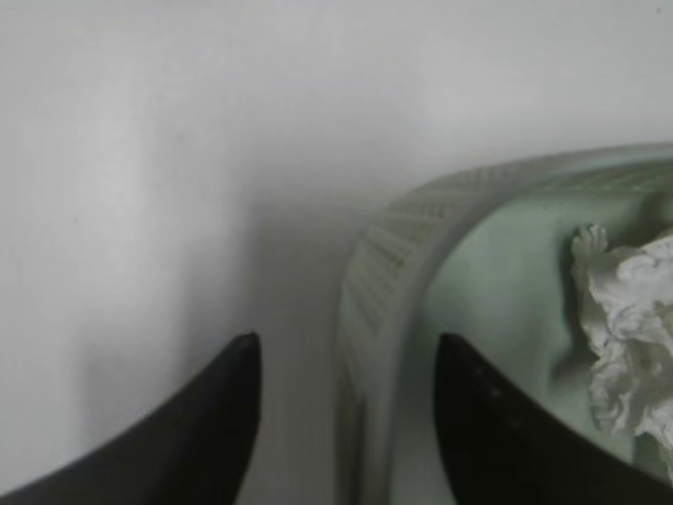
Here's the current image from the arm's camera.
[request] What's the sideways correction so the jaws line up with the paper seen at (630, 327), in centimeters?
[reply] right: 8.7
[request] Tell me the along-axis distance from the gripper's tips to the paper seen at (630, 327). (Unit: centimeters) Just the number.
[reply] 4.0
